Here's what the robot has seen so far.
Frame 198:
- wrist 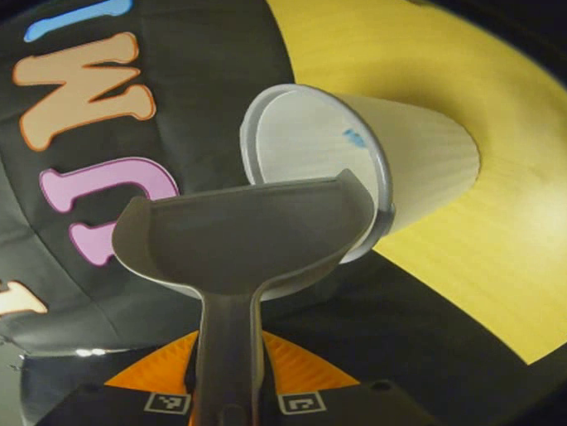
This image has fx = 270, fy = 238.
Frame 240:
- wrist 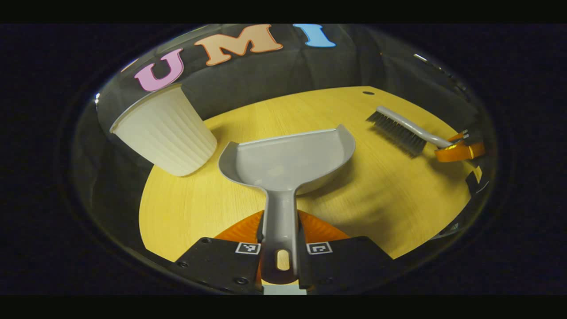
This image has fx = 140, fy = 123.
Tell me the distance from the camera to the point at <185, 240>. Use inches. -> 6.5
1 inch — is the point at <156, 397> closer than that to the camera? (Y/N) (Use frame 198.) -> N
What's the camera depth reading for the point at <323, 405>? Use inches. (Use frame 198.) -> 2.3
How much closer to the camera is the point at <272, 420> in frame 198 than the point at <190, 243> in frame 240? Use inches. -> 4.2
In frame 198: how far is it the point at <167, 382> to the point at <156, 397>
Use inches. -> 0.8
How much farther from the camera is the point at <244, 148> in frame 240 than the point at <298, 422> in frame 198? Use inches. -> 8.3
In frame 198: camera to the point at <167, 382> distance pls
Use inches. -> 2.9
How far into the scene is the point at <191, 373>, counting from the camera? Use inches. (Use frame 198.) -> 3.3
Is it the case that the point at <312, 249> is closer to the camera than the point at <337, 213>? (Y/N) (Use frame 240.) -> Y
